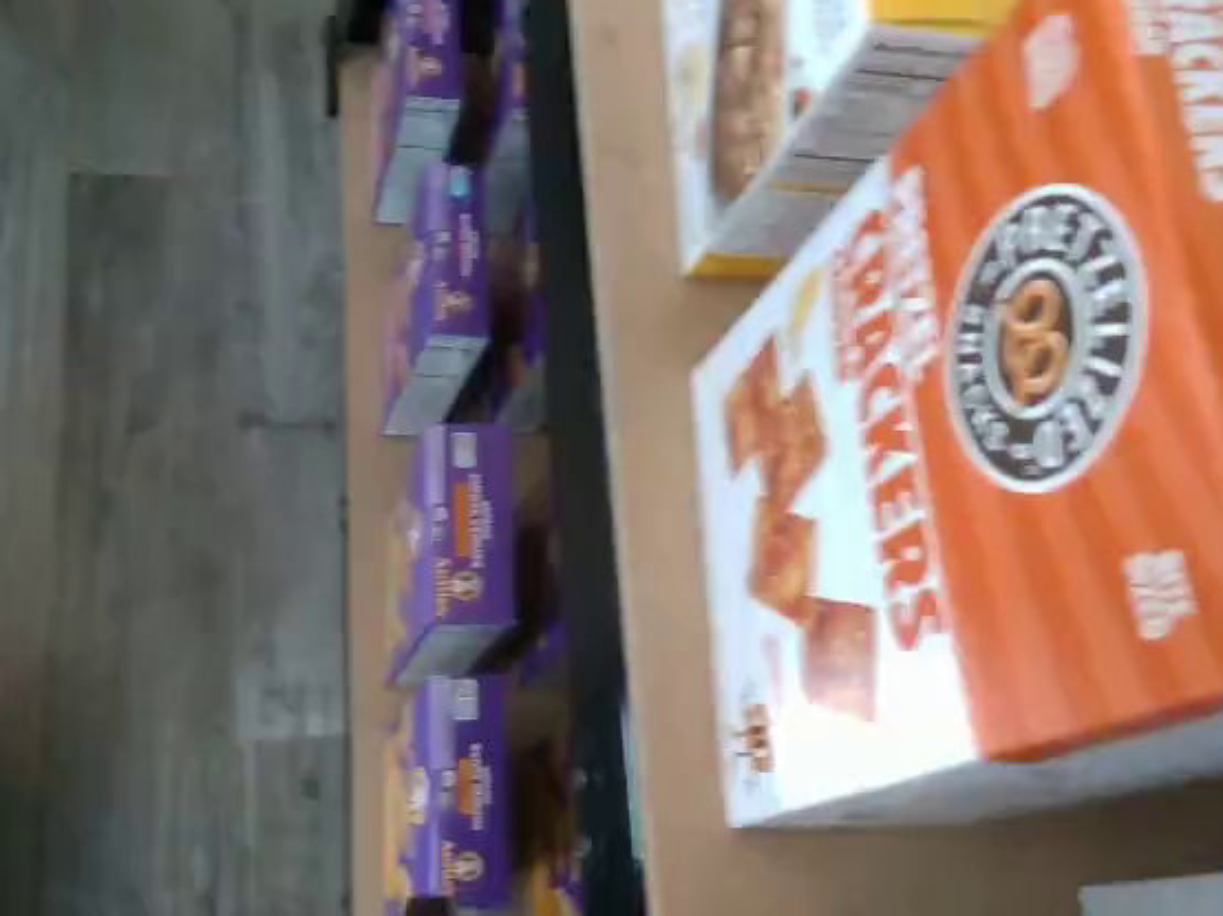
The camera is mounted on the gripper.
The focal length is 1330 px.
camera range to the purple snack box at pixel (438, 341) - 93.1 cm.
